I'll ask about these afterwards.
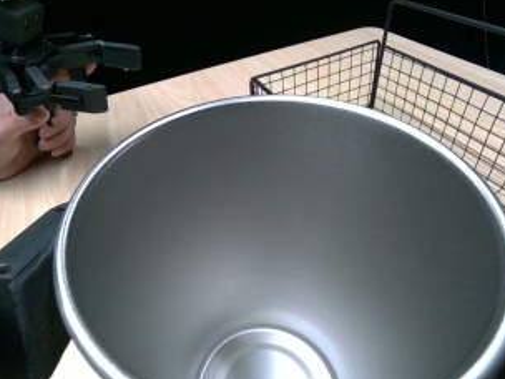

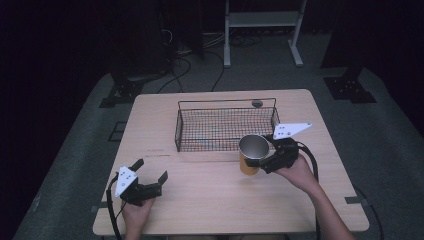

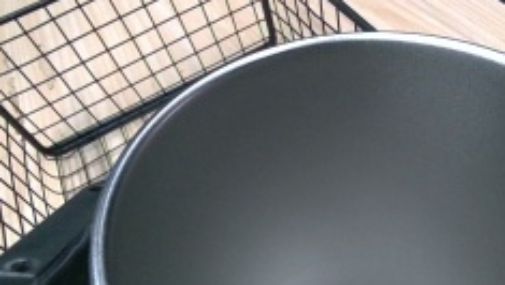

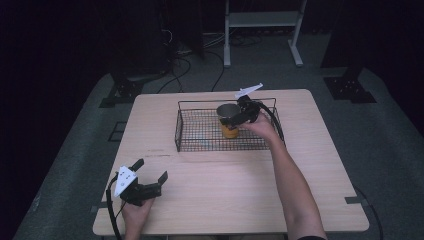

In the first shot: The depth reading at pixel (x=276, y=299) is 0.114 metres.
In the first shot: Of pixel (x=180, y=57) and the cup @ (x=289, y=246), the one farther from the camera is pixel (x=180, y=57).
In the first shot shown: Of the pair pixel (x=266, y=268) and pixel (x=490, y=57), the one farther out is pixel (x=490, y=57).
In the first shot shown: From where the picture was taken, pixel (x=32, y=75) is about 0.290 metres away.
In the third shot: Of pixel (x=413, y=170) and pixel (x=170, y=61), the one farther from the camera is pixel (x=170, y=61).
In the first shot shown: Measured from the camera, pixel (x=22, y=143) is 0.358 metres away.
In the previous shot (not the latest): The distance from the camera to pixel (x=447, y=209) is 0.091 metres.
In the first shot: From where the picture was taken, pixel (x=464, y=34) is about 1.389 metres away.
